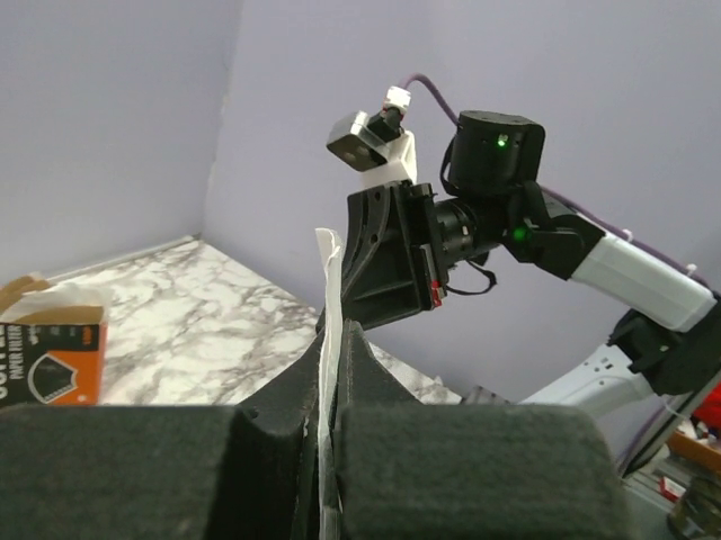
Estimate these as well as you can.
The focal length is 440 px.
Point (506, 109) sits 73.7cm from the camera.
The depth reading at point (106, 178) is 79.3cm.
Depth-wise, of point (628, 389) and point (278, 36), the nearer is point (628, 389).
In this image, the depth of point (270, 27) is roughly 87.1cm.
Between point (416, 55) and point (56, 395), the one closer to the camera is point (56, 395).
